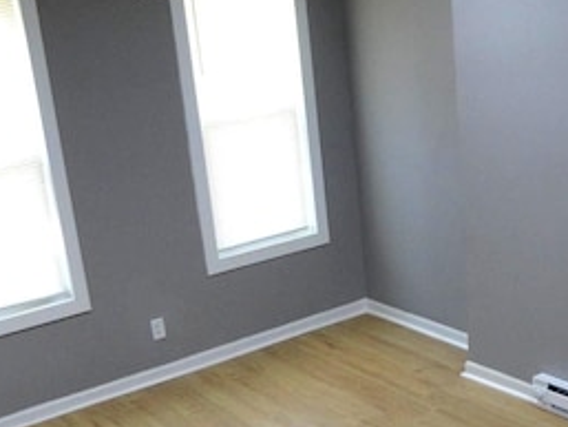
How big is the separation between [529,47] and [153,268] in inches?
91.1

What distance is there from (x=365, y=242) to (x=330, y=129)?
753 millimetres

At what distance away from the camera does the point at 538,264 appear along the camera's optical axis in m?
4.51

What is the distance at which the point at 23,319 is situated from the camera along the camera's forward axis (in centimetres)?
495

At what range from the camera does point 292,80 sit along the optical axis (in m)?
5.67

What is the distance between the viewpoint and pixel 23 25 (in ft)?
15.8

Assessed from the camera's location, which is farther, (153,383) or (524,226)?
(153,383)

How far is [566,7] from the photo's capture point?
13.5 ft

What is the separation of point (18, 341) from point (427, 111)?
2.48 m

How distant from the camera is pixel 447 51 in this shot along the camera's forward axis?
16.3 ft

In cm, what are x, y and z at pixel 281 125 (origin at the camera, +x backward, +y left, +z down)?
(-569, 1, -51)

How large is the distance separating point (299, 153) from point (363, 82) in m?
0.55

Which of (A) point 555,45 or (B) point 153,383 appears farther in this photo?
(B) point 153,383

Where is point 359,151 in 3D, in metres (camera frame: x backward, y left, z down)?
(-5.86, -0.46, -0.37)

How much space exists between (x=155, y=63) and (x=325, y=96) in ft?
3.56

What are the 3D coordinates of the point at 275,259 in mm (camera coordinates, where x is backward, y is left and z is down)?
(-5735, 52, 283)

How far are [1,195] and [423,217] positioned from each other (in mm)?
2295

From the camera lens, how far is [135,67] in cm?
514

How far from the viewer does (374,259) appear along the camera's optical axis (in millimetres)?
5977

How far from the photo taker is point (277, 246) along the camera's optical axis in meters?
5.72
